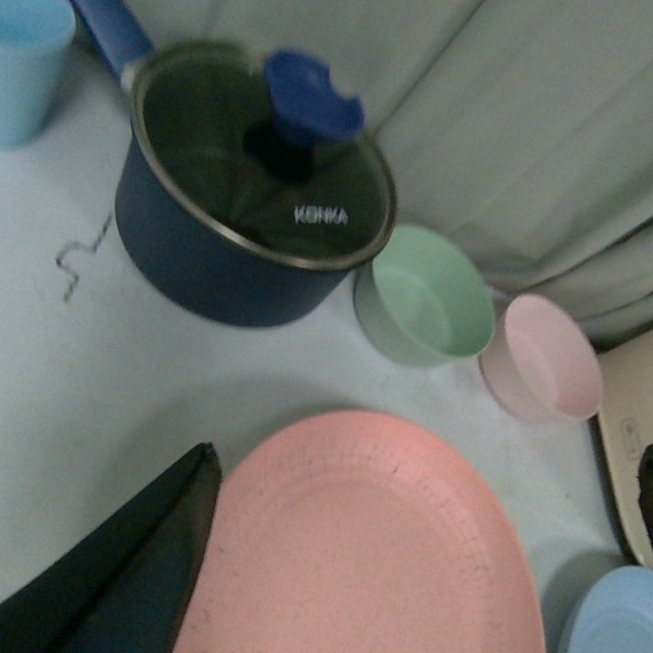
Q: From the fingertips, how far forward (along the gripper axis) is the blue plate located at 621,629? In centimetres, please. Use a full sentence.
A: Only counting the approach direction, the blue plate located at 621,629 is forward of the fingertip plane by 16.0 centimetres.
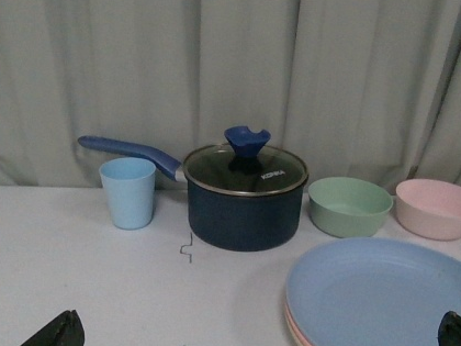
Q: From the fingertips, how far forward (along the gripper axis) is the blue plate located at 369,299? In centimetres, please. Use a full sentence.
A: Only counting the approach direction, the blue plate located at 369,299 is forward of the fingertip plane by 30.0 centimetres.
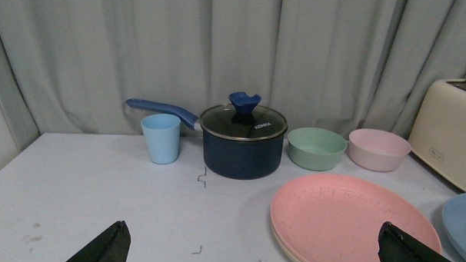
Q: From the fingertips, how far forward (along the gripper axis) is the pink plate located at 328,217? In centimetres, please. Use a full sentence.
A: Only counting the approach direction, the pink plate located at 328,217 is forward of the fingertip plane by 29.3 centimetres.
